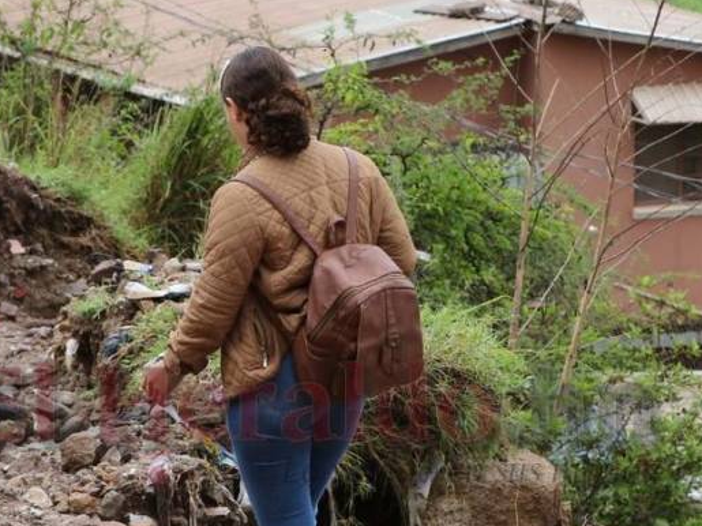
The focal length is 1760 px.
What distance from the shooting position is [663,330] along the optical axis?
12.1 m

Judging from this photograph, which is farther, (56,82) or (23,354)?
(56,82)

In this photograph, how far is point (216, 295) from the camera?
415cm

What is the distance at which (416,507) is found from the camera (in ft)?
22.0

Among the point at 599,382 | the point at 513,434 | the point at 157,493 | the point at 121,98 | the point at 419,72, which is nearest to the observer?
the point at 157,493

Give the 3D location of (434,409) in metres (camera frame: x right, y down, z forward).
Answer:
(0.31, 0.55, 6.61)

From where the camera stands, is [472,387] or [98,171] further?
[98,171]

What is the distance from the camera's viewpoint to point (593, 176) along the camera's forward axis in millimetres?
17854

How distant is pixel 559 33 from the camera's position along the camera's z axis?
18842mm

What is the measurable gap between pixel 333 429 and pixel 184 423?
2.39 m

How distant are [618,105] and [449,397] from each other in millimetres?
3261

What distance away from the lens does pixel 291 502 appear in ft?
14.1

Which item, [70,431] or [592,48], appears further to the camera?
[592,48]

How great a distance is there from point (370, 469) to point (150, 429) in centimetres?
85

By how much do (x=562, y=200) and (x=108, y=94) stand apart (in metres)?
3.25

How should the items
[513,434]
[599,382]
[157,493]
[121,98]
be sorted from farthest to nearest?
[121,98] > [599,382] > [513,434] > [157,493]

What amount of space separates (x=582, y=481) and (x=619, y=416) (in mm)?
453

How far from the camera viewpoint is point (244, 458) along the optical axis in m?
4.24

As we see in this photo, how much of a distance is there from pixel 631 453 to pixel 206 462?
4.19m

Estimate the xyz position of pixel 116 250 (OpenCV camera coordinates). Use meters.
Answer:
(-1.29, -0.07, 9.71)

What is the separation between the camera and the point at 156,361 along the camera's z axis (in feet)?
14.3

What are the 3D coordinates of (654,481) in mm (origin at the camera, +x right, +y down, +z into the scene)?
(1770, 1274, 10219)

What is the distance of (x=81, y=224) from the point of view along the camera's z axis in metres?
9.78
